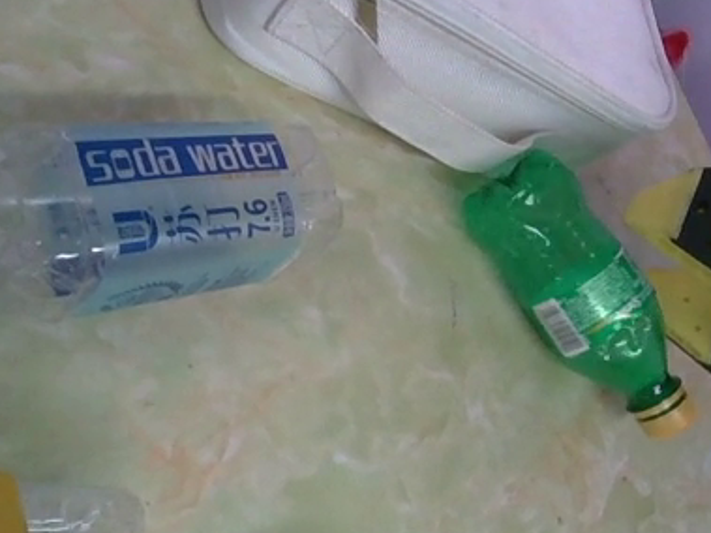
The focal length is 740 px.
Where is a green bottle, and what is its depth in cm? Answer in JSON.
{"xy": [563, 267], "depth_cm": 37.1}
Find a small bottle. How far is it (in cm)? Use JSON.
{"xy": [51, 224], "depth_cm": 21.9}
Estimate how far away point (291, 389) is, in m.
0.303
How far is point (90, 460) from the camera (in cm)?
24.7
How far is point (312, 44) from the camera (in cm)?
34.8
